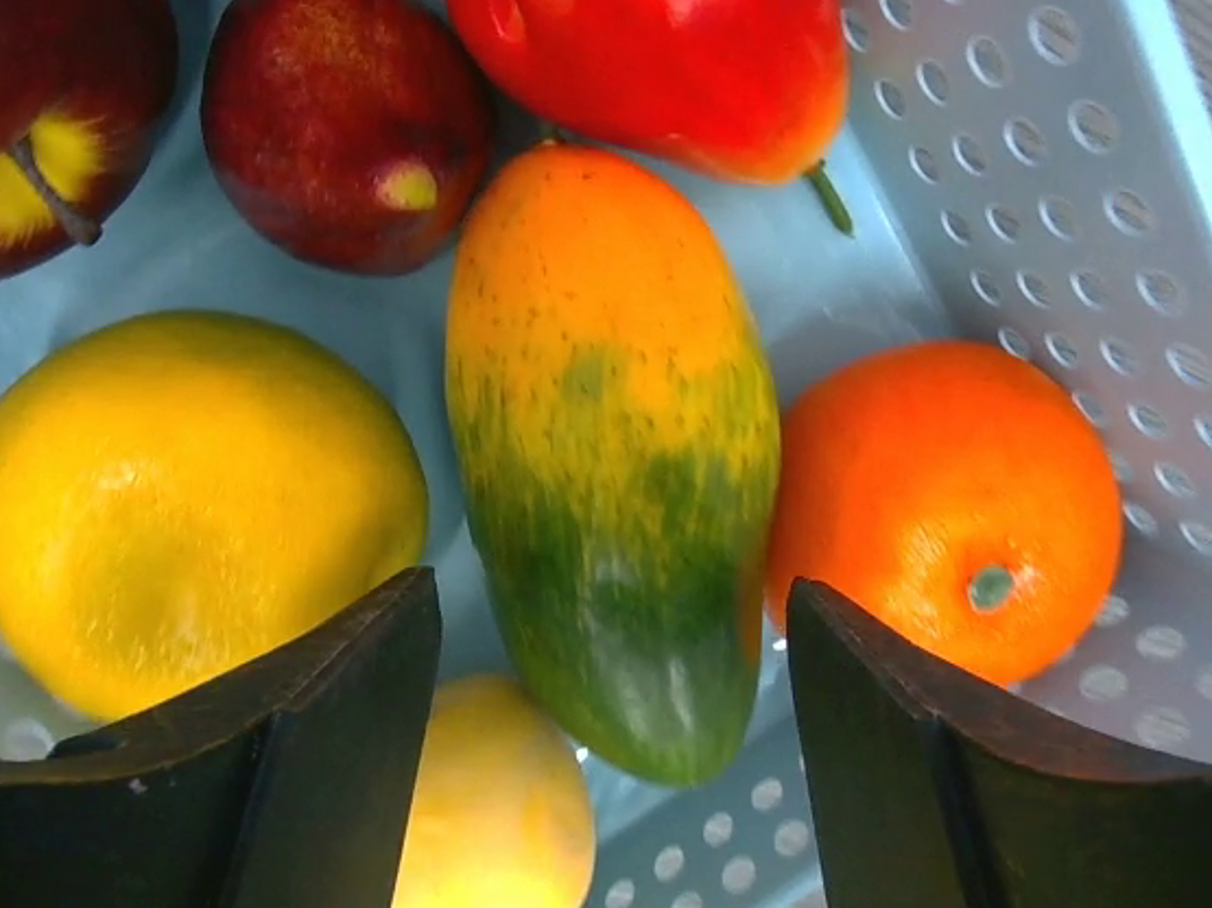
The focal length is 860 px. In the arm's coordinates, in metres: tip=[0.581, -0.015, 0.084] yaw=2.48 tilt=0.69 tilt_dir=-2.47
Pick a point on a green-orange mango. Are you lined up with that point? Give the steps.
Green-orange mango: at (612, 457)
Where the gripper would land if lowered vertically: (610, 590)
Gap right in the image ≈ -0.002 m
Gap up in the image ≈ 0.027 m
Image right, in the arm's axes = (cos(yaw), sin(yaw)) = (cos(2.48), sin(2.48)) = (-0.789, 0.614)
Image up, in the arm's axes = (-sin(yaw), cos(yaw)) = (-0.614, -0.789)
Move = gap right × image right + gap up × image up = -0.002 × (-0.789, 0.614) + 0.027 × (-0.614, -0.789) = (-0.015, -0.023) m
New position = tip + move = (0.581, -0.015) + (-0.015, -0.023) = (0.566, -0.038) m
Distance to move = √((-0.015)² + (-0.023)²) = 0.027 m
Lined up (within 0.02 m)? 0.027 ≥ 0.02, so no
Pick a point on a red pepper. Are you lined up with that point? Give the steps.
Red pepper: at (656, 55)
Where the gripper would land if lowered vertically: (610, 590)
Gap right in the image ≈ 0.006 m
Gap up in the image ≈ 0.086 m
Image right, in the arm's axes = (cos(yaw), sin(yaw)) = (cos(2.48), sin(2.48)) = (-0.789, 0.614)
Image up, in the arm's axes = (-sin(yaw), cos(yaw)) = (-0.614, -0.789)
Move = gap right × image right + gap up × image up = 0.006 × (-0.789, 0.614) + 0.086 × (-0.614, -0.789) = (-0.058, -0.064) m
New position = tip + move = (0.581, -0.015) + (-0.058, -0.064) = (0.523, -0.079) m
Distance to move = √((-0.058)² + (-0.064)²) = 0.086 m
Lined up (within 0.02 m)? 0.086 ≥ 0.02, so no
